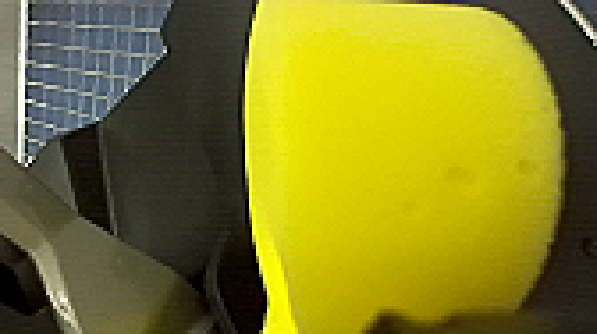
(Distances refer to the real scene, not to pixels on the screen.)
pixel <97, 197> / pixel <190, 15> distance:
23.4 cm
pixel <140, 271> camera depth:
18.4 cm
distance camera to pixel <588, 37>:
13.9 cm
pixel <97, 197> observed depth:
35.9 cm
